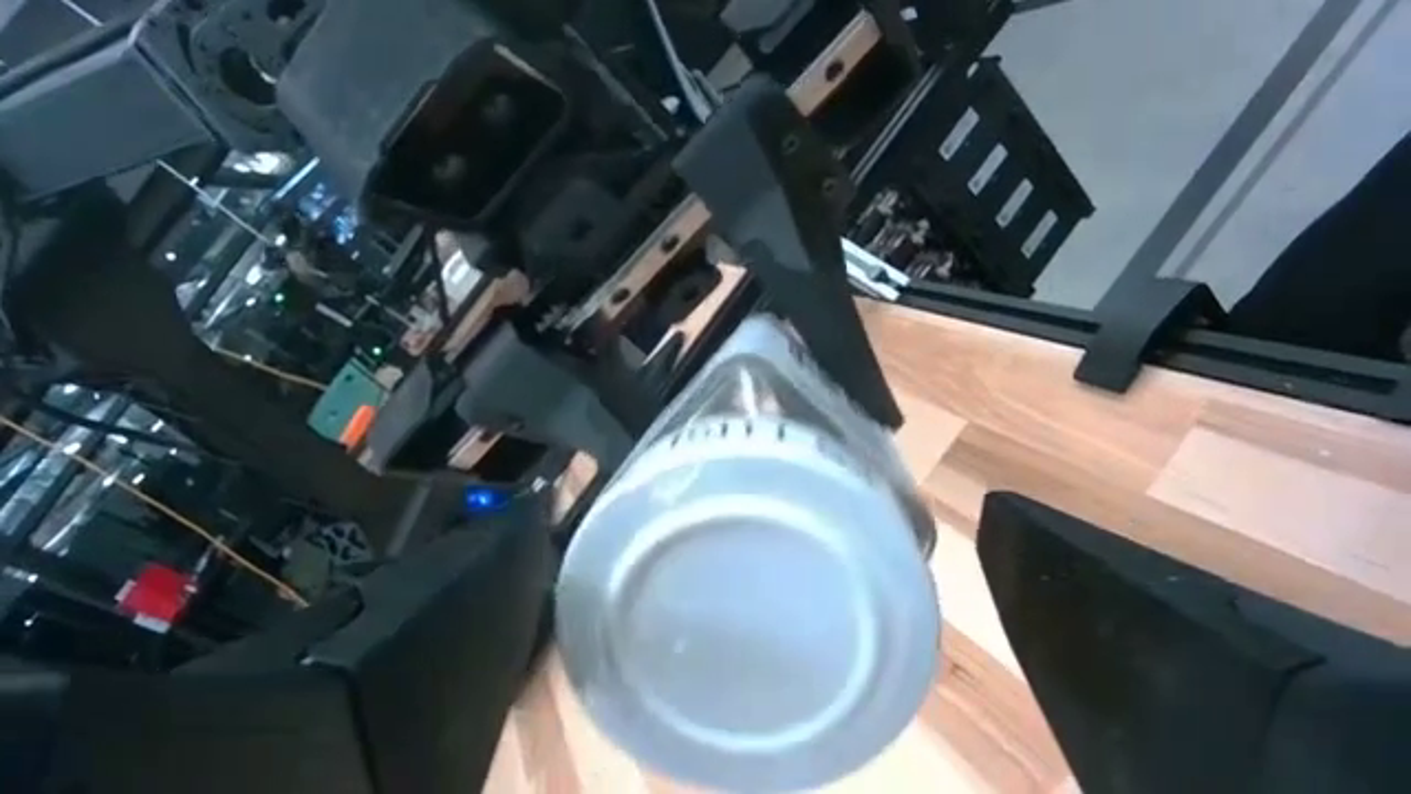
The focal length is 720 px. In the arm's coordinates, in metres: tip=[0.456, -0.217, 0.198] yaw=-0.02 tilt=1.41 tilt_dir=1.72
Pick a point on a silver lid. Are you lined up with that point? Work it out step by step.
Silver lid: pixel (750, 607)
Going straight down, the gripper lands: below the picture
Offset right in the picture ≈ 0.003 m
Offset up in the picture ≈ -0.023 m (as if seen from straight overhead; perspective puts the point's pixel above the landing spot)
Picture right, in the arm's axes = (cos(yaw), sin(yaw)) = (cos(-0.02), sin(-0.02)) = (1.000, -0.020)
Picture up, in the arm's axes = (-sin(yaw), cos(yaw)) = (0.020, 1.000)
Move = offset right · picture right + offset up · picture up = 0.003 · (1.000, -0.020) + (-0.023) · (0.020, 1.000) = (0.003, -0.023) m
New position = tip + move = (0.456, -0.217) + (0.003, -0.023) = (0.459, -0.240) m
Distance to move = √(0.003² + (-0.023)²) = 0.023 m
Lined up (within 0.02 m)? 0.023 ≥ 0.02, so no
